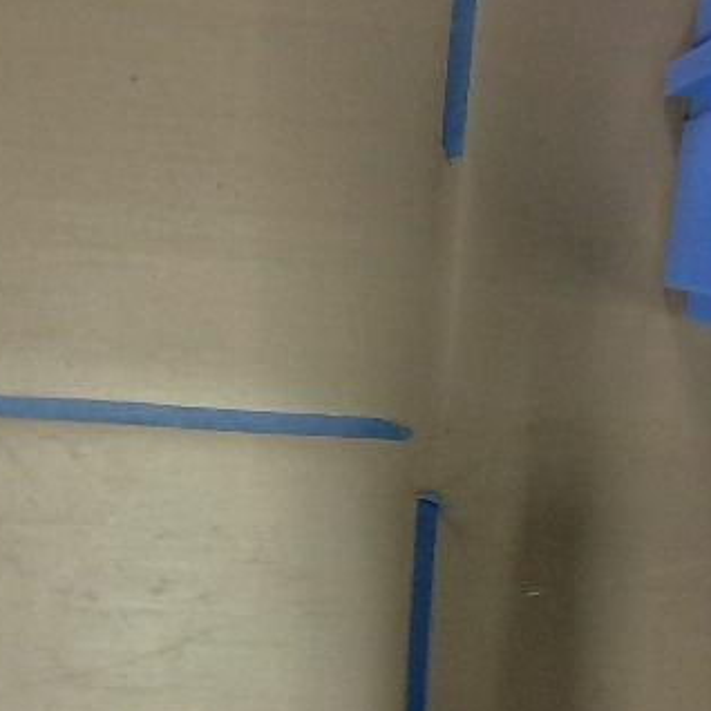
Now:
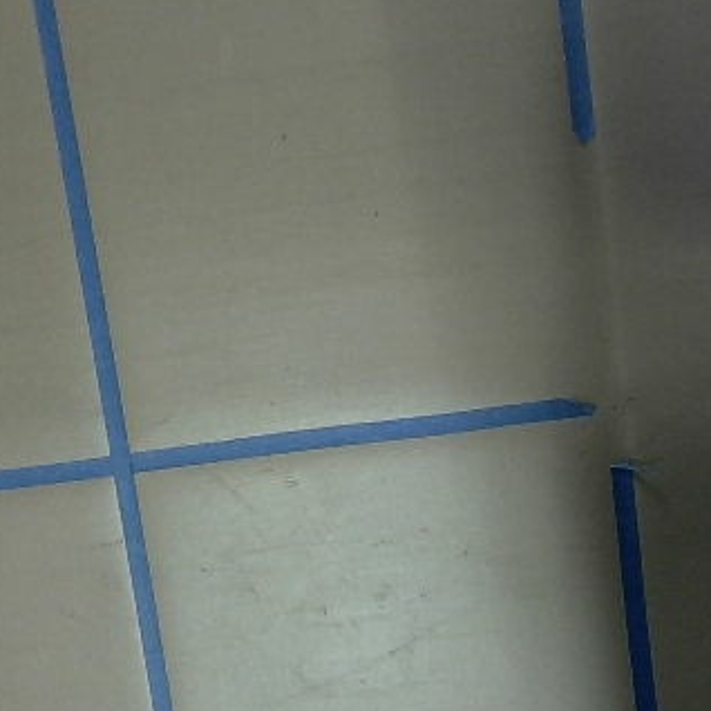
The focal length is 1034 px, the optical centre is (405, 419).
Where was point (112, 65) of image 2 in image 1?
out of view
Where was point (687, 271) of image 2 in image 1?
[530, 313]
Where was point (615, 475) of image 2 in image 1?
[421, 505]
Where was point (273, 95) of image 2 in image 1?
[131, 34]
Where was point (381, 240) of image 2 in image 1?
[221, 216]
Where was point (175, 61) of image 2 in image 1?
out of view
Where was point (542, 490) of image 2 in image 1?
[344, 508]
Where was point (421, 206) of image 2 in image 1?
[271, 189]
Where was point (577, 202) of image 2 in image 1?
[434, 220]
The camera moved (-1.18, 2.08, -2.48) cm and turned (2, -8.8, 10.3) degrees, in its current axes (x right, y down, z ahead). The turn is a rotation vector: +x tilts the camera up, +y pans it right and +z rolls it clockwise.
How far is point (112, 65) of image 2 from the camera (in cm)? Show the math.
In image 1: out of view, so can't triangulate
Depth ≈ 48.3 cm
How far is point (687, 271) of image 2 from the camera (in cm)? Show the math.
In image 1: (530, 313)
Lens distortion: small
Without the rotation = (530, 313) rotated by (-2, 8.8, -10.3) degrees = (675, 311)
Parallax in y = 311 − 271 = 40 px
Pixels from centre = 311 − 419 = -108 px
Depth = (focal length × move down − pixels from centre × move ahead) / parallax = (1034 × 2.08 − (-108) × (-2.48)) / 40 = (2150.72 − 267.84) / 40 = 1882.88 / 40 = 47.1 cm
